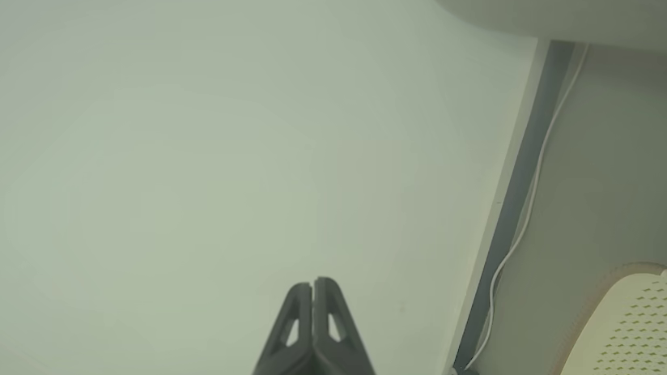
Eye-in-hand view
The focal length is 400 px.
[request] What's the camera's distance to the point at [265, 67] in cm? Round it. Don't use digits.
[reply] sixty-six centimetres
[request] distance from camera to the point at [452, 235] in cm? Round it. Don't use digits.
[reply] eighty-four centimetres
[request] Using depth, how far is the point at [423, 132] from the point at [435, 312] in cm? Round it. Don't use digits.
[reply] forty-three centimetres
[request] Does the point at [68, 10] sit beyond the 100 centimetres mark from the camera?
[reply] no
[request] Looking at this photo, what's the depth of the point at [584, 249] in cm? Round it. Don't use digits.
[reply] sixty-six centimetres
